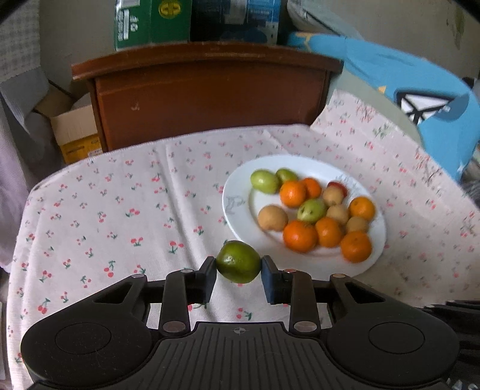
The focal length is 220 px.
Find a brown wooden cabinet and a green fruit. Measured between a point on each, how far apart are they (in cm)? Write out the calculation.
Brown wooden cabinet: pixel (209, 99), depth ≈ 34.3 cm
Green fruit: pixel (238, 265), depth ≈ 13.7 cm
Gap in the image plane ≈ 22.4 cm
Depth gap = 34.3 − 13.7 = 20.6 cm
Total distance = √(gap in the image plane² + depth gap²) = √(22.4² + 20.6²) = 30.4 cm
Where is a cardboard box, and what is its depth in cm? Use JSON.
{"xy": [76, 135], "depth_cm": 37.9}
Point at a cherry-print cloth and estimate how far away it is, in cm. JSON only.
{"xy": [114, 210], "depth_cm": 23.9}
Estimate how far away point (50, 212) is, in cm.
22.1
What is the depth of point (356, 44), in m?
0.310
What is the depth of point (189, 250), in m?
0.212
